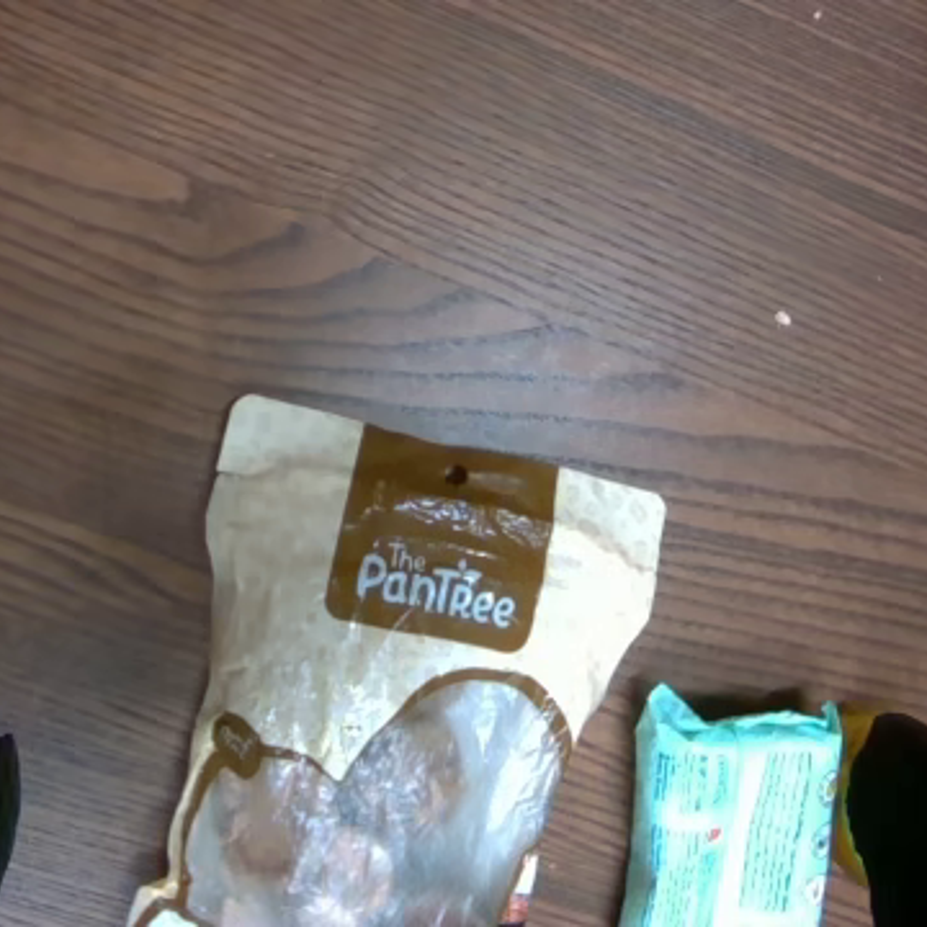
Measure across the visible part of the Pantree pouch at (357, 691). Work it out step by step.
Physical size ≈ 12.6 cm
Edge pixels: (213, 664), (575, 733)
Size in pixels = √((575 - 213)² + (733 - 664)²) = 369 px
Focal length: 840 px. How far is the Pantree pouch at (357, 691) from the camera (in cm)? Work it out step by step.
Depth = focal length × physical size / size in pixels = 840 × 12.6 / 369 = 28.7 cm
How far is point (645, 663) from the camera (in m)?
0.31
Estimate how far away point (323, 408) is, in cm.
29.1
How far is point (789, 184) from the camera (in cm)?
30.8
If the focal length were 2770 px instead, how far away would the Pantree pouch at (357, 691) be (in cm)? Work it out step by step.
Depth = focal length × physical size / size in pixels = 2770 × 12.6 / 369 = 94.6 cm
